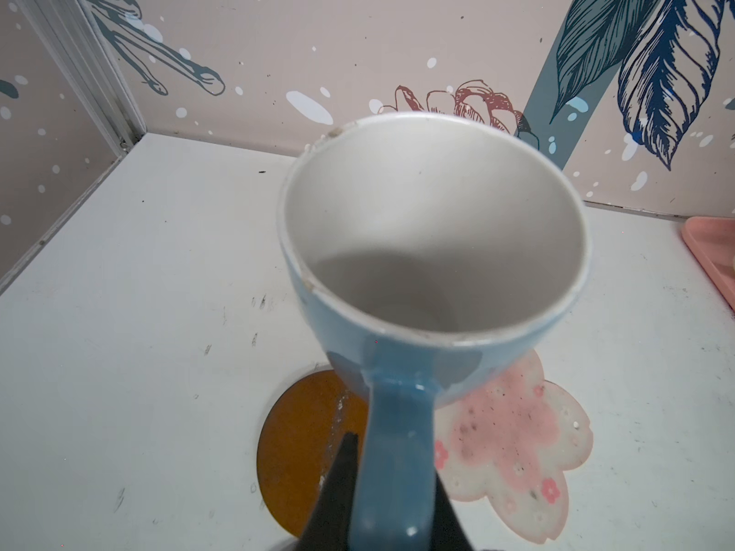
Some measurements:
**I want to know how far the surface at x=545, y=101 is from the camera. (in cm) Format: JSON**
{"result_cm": 37.3}

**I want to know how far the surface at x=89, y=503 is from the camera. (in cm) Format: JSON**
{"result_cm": 22.4}

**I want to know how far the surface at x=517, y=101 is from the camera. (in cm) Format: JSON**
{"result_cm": 37.7}

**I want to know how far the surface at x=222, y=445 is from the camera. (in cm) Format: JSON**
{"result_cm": 24.8}

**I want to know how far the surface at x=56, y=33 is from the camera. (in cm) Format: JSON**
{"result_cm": 36.1}

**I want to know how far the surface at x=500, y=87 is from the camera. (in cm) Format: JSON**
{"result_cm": 36.9}

